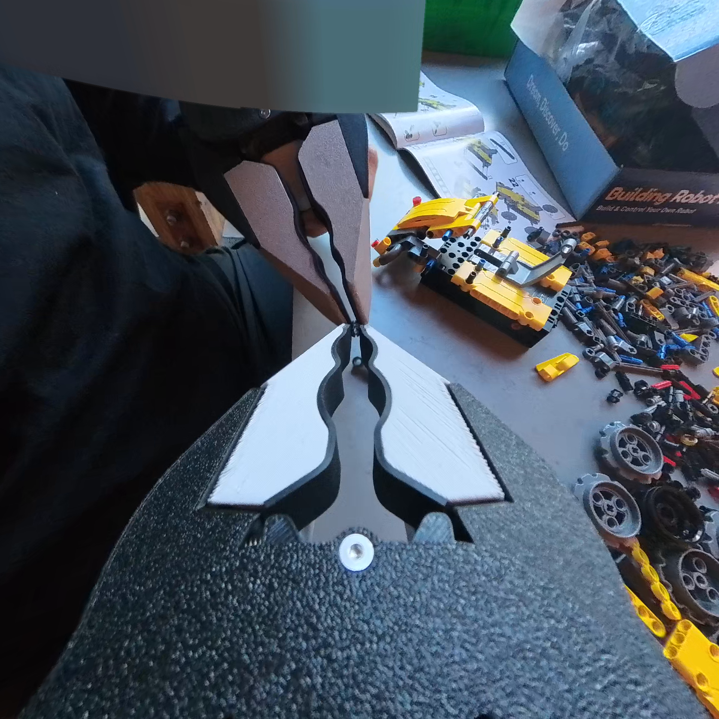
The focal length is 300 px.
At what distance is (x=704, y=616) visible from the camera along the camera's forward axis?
0.160 meters

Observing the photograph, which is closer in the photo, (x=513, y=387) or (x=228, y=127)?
(x=228, y=127)

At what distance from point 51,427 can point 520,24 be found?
57.4cm

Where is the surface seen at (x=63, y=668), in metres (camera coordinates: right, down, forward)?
(-0.042, 0.043, 0.042)

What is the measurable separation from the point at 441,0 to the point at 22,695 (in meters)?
0.829

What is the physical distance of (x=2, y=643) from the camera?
0.153m

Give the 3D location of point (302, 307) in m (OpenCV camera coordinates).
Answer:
(-0.045, -0.041, 0.239)

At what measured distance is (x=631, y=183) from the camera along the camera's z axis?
279 millimetres

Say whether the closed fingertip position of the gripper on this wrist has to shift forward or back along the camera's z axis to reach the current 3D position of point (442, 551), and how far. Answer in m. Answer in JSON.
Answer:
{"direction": "back", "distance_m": 0.101}

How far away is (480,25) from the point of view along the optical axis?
45.3 cm

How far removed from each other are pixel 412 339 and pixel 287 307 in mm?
167

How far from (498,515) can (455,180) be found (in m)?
0.352

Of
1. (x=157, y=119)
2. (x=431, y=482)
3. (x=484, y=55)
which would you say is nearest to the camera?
(x=431, y=482)

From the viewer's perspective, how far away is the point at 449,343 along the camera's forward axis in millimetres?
236

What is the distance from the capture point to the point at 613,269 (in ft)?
0.940

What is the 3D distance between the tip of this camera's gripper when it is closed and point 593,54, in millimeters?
413

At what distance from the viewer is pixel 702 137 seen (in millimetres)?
267

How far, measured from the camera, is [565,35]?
1.086 ft

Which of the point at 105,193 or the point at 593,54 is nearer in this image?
the point at 105,193

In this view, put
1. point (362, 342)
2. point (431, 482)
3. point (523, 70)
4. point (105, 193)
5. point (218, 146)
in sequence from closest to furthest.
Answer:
point (431, 482) → point (362, 342) → point (218, 146) → point (105, 193) → point (523, 70)

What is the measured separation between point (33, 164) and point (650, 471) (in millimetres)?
378

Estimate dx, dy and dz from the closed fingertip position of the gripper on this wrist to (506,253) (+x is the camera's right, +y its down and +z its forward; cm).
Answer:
(11.9, -7.1, 8.9)

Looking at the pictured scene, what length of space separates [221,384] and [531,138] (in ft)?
1.552

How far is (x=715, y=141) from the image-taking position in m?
0.259

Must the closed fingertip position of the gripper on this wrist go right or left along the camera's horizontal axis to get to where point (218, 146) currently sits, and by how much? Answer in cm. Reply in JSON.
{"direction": "left", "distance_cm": 7.0}

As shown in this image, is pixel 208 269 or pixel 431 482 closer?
pixel 431 482

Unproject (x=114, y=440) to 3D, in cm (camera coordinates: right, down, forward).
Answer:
(-12.6, 4.2, 15.6)
